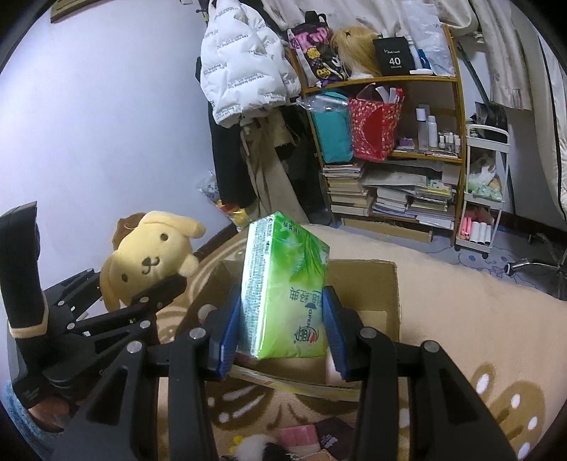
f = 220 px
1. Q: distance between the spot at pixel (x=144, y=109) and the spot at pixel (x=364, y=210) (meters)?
Roughly 1.284 meters
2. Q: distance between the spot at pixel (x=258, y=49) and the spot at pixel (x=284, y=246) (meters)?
Roughly 0.872 meters
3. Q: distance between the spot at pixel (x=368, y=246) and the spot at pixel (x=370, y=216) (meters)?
Roughly 0.701 meters
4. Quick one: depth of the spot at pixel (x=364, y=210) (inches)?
Roughly 40.3 inches
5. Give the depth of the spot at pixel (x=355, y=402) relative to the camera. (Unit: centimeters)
Roughly 20.2 centimeters
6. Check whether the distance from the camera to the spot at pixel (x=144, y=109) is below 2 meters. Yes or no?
Yes
